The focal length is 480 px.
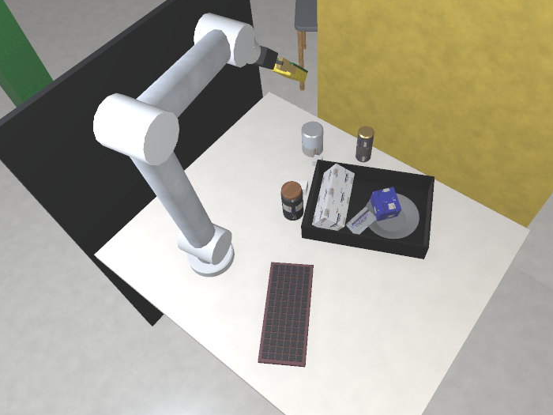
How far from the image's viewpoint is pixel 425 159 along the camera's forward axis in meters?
2.06

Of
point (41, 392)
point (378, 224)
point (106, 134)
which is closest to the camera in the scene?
point (106, 134)

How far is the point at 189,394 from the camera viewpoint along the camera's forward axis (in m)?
2.02

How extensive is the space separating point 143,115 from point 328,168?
0.83m

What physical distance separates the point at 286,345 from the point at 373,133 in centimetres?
72.4

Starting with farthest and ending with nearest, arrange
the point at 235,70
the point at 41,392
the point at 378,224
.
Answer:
1. the point at 41,392
2. the point at 235,70
3. the point at 378,224

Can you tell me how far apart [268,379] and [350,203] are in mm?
609

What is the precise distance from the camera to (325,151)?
1.69 m

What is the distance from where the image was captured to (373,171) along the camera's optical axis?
5.083 ft

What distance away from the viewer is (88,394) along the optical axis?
6.753 ft

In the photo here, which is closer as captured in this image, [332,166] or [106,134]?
[106,134]

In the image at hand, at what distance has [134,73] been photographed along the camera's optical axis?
53.14 inches

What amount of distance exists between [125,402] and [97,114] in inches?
60.40

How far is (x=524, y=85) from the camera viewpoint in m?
1.50

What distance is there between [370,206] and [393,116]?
645mm

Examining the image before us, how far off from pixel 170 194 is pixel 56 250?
1650 millimetres

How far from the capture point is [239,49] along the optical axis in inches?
47.60

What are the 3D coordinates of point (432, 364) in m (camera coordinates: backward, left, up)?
(-1.269, -0.420, -0.421)

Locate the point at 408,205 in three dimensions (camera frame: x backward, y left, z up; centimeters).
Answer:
(-151.7, -42.5, 0.5)

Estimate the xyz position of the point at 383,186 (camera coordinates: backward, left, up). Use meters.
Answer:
(-1.582, -0.358, 0.069)

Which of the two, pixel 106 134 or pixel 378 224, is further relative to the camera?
pixel 378 224

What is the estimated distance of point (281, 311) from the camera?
4.476 feet
